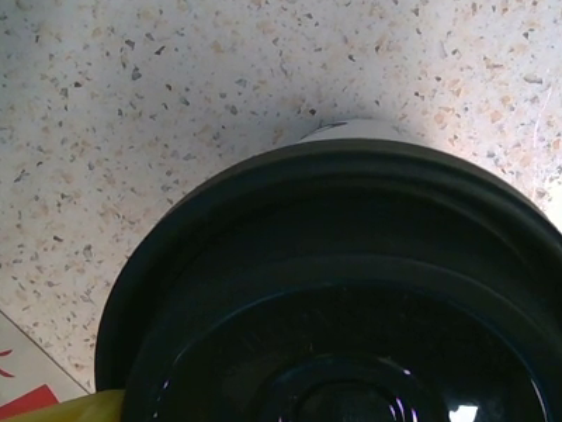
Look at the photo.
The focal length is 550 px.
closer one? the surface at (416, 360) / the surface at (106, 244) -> surface at (416, 360)
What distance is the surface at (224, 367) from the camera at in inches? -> 3.1
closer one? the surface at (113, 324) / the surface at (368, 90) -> surface at (113, 324)
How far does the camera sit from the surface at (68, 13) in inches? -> 7.4
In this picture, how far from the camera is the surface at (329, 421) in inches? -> 3.2
